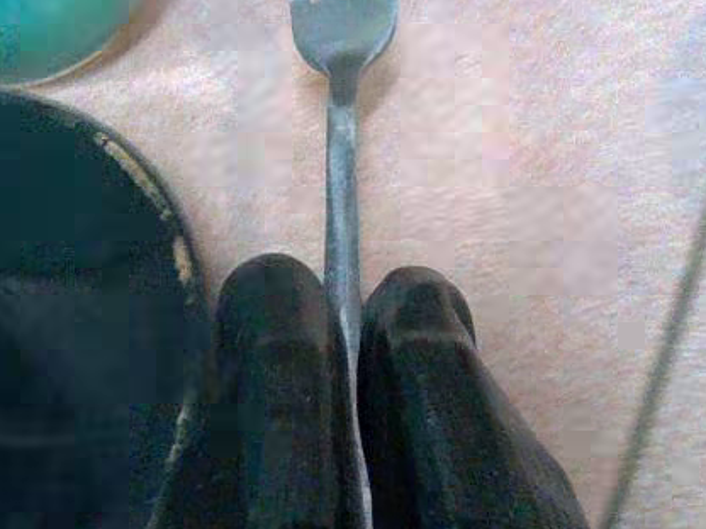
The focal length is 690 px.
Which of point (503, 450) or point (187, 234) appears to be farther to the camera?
point (187, 234)

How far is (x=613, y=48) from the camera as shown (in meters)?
0.160

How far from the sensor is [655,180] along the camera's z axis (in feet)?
0.445

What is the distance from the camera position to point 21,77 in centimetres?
15.6

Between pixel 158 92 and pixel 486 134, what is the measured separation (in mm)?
77

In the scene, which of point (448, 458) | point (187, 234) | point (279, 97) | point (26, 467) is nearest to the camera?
point (448, 458)

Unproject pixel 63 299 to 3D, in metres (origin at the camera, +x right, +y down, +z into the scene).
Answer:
(-0.048, 0.006, 0.110)

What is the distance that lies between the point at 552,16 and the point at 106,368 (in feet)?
0.438

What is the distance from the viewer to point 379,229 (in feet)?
0.430

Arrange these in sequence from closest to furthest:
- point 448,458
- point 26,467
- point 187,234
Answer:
point 448,458
point 26,467
point 187,234

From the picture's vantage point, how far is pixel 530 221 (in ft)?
0.430

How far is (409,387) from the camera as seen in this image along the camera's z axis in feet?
0.233

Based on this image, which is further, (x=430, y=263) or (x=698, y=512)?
(x=430, y=263)

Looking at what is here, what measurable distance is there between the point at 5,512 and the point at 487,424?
0.069 m

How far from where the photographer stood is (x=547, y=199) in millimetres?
134

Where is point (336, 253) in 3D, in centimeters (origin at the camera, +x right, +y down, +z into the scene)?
(-0.3, -0.2, 12.4)

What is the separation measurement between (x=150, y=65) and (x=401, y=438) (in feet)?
0.429

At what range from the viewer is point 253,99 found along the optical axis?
156mm

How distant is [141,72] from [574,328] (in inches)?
4.57

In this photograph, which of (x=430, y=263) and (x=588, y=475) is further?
(x=430, y=263)

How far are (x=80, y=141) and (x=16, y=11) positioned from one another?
37 mm

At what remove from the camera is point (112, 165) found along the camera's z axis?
0.416 feet

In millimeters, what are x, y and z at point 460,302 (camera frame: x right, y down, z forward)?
(15, 5, 99)
